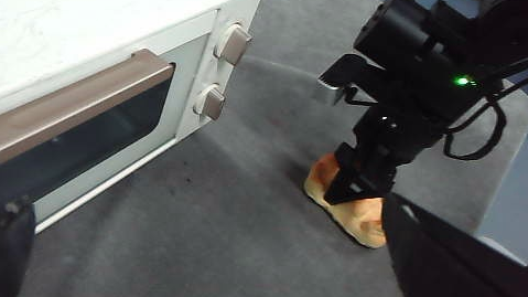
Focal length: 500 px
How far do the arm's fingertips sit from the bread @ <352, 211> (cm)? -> 42.2 cm
